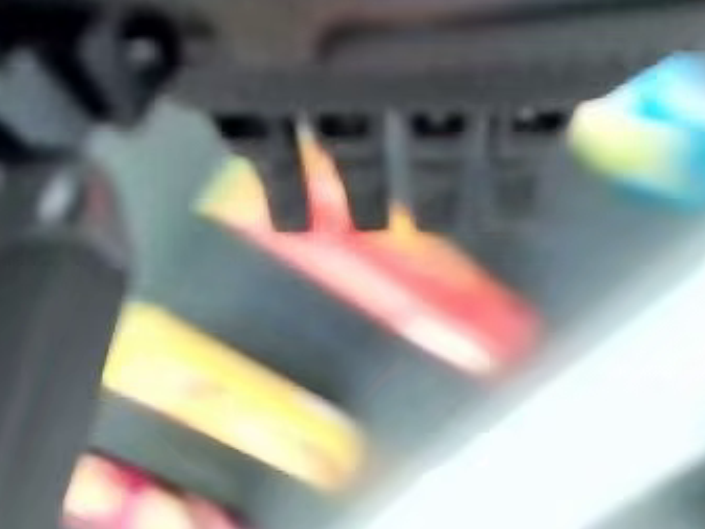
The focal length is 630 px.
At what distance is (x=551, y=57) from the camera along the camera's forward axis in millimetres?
59

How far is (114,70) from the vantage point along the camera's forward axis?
6.4 cm

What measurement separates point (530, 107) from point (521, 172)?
0.04 metres

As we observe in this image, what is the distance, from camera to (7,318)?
7.1 cm

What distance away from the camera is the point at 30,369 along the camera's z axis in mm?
76

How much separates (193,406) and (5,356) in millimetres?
398

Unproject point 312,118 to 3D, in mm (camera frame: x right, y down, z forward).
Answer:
(-5, -20, 87)

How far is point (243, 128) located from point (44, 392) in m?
0.04

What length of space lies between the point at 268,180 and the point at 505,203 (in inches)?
1.70

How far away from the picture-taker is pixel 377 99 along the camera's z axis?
0.07 meters

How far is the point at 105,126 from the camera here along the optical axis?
7.2 centimetres

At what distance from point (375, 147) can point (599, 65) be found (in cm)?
4.3

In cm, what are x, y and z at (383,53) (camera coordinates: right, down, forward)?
(0.3, -2.0, 6.0)

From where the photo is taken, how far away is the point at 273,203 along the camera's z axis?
12.3cm

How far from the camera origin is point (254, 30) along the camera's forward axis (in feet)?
0.20

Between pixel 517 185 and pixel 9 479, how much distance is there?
0.09 m

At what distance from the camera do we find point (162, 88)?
6.9cm

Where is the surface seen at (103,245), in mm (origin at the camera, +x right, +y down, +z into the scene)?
(-29, -2, 78)
